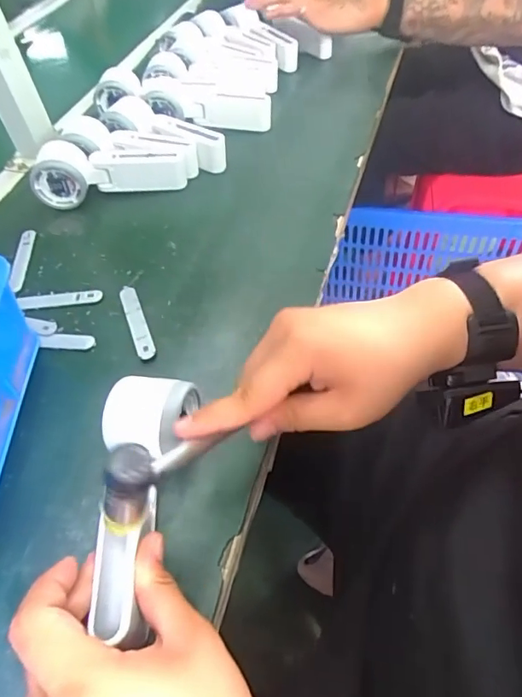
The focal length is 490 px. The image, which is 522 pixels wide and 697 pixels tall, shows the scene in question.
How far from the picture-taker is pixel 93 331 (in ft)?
1.462

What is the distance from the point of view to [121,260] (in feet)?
1.639

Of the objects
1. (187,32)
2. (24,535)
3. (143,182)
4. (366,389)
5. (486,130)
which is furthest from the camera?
(486,130)

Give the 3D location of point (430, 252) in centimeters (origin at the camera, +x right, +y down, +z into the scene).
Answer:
(37.5, -21.3, 109.2)

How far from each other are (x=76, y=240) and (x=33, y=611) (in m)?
0.394

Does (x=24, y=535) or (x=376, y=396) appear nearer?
(x=376, y=396)

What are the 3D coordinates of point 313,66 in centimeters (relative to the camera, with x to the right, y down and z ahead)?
(8.3, -44.5, 77.9)

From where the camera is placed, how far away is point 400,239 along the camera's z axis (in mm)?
1085

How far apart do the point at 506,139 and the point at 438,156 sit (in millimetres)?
127

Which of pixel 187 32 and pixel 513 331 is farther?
pixel 187 32

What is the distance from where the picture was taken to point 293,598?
94.5 cm

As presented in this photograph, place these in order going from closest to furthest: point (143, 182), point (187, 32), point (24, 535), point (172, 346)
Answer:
point (24, 535), point (172, 346), point (143, 182), point (187, 32)

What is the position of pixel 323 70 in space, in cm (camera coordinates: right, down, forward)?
(9.9, -43.7, 77.7)

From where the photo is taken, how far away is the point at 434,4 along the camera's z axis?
67.2 cm

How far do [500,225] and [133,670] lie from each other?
1.022 metres

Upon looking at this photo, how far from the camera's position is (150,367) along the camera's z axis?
0.413 m

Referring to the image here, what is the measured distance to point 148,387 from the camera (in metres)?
0.349

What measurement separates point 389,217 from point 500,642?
0.916 m

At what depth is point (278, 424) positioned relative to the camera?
1.037 ft

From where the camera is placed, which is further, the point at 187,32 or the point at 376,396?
the point at 187,32

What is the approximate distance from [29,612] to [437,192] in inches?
41.78

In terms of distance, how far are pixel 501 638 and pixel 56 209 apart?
0.558 metres

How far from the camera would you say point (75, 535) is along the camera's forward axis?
1.097 ft
